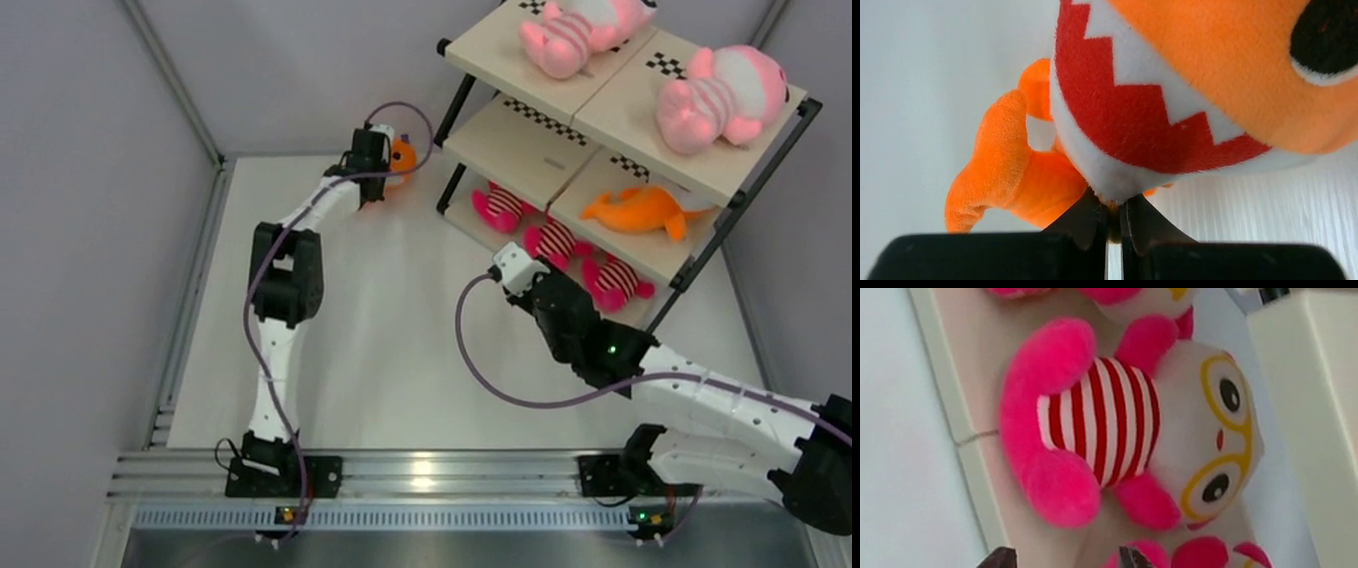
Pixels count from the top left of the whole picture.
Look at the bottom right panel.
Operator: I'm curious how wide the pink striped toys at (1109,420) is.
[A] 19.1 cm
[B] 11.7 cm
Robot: B
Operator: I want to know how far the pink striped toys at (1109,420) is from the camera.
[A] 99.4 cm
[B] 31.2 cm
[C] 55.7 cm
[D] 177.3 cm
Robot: B
